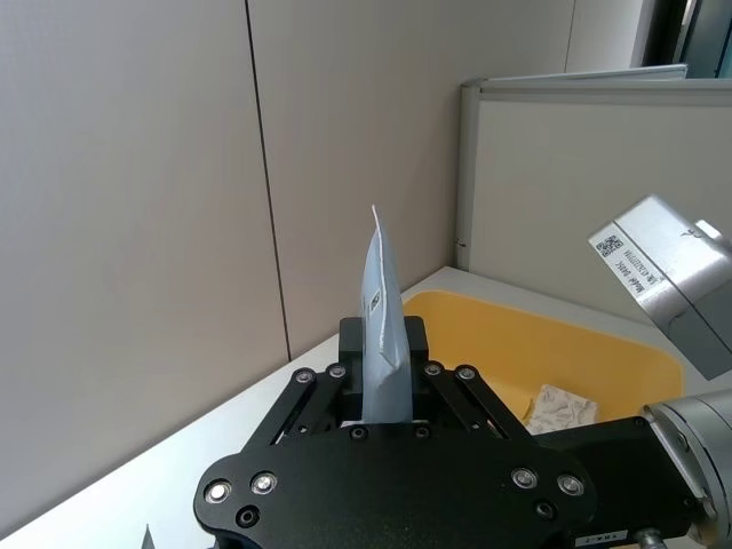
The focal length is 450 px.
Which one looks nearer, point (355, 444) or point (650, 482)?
point (355, 444)

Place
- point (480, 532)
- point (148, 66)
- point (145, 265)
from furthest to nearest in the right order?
point (145, 265)
point (148, 66)
point (480, 532)

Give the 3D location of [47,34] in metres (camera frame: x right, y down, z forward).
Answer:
(-0.235, -0.178, 0.330)

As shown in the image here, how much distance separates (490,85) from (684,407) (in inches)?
25.89

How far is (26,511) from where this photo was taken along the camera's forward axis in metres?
0.413

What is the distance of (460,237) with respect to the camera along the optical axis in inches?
36.09

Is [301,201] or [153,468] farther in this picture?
[301,201]

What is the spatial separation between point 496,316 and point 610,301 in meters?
0.309

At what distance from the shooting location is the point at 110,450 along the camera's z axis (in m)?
0.466

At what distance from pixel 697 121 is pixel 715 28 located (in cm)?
138.9

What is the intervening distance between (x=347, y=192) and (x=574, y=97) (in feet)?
1.173

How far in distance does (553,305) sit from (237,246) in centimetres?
55.2

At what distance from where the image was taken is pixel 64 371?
40.6cm

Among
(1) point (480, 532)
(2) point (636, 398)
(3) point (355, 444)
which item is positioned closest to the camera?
(1) point (480, 532)

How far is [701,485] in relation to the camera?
0.182 metres

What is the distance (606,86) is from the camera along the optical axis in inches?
23.95

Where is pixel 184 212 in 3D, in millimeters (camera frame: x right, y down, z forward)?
(-184, -64, 457)

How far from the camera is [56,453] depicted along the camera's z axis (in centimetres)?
42.2

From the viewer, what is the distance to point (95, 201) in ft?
1.271

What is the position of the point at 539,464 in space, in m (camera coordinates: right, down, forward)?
(0.043, 0.046, 0.109)

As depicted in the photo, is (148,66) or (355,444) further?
(148,66)

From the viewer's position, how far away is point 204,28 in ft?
1.367

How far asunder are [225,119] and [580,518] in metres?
0.464
